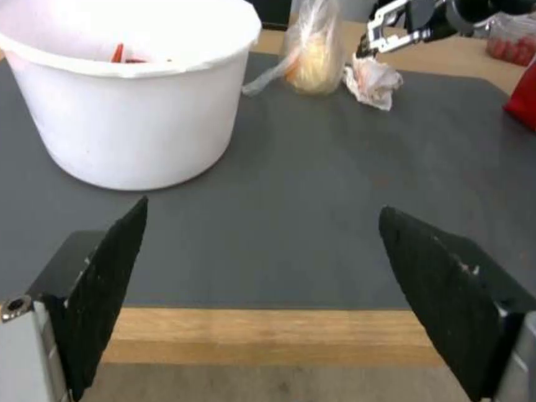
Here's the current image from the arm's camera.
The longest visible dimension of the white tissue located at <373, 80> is 69 millimeters.
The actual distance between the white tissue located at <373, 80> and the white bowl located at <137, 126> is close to 326 millimeters.
